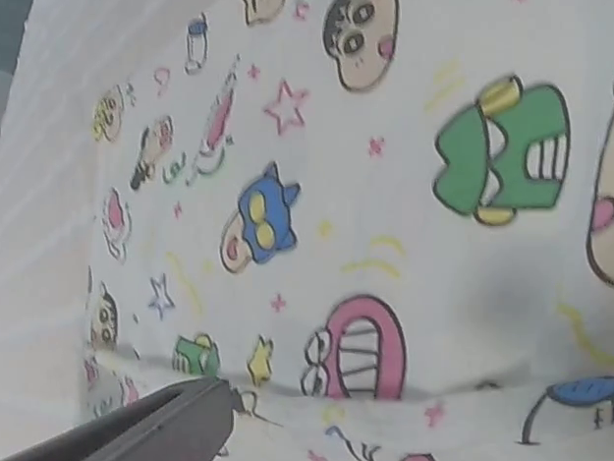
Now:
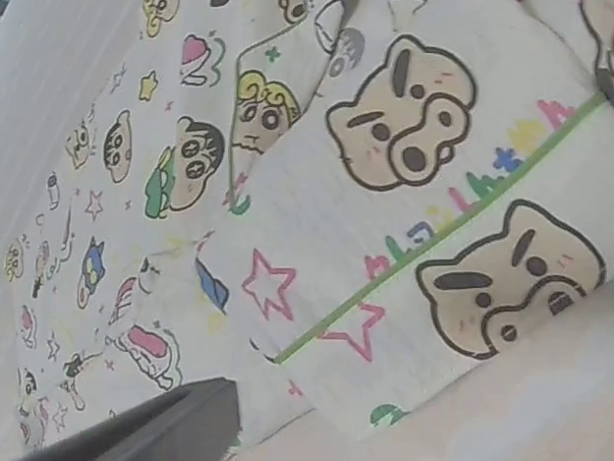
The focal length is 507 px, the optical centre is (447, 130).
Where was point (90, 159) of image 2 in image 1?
[287, 22]
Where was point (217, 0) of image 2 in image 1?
out of view
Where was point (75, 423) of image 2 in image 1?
out of view
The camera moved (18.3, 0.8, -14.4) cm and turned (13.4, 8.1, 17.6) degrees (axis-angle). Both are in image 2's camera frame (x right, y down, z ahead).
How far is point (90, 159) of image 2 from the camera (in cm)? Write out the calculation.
Match in image 1: (287, 22)
Lens distortion: too large to triangulate
Depth: about 37.2 cm
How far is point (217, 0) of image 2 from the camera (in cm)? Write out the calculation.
Match in image 1: out of view, so can't triangulate
Depth: about 31.4 cm
